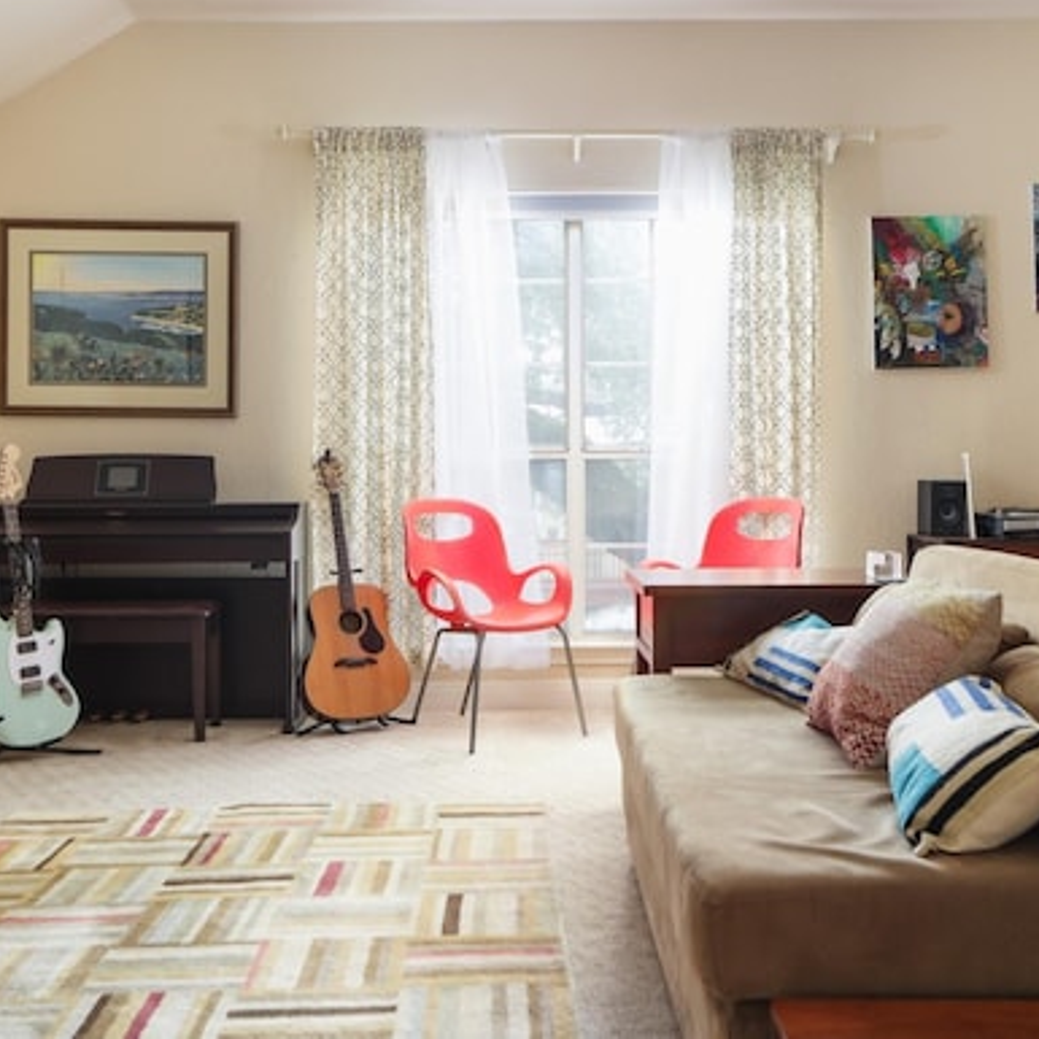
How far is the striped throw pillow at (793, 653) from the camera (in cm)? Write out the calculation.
Endpoints: (814, 612), (773, 697)
Actual size ≈ 23.2 cm
Size in the image = √((814 − 773)² + (697 − 612)²) = 94 px
Focal length ≈ 1190 px
Depth = focal length × actual size / size in the image = 1190 × 23.2 / 94 = 293.7 cm
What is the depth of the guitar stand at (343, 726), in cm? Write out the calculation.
Endpoints: (296, 727), (407, 721)
Actual size ≈ 41.2 cm
Size in the image = √((407 − 296)² + (727 − 721)²) = 111 px
Depth = focal length × actual size / size in the image = 1190 × 41.2 / 111 = 441.7 cm
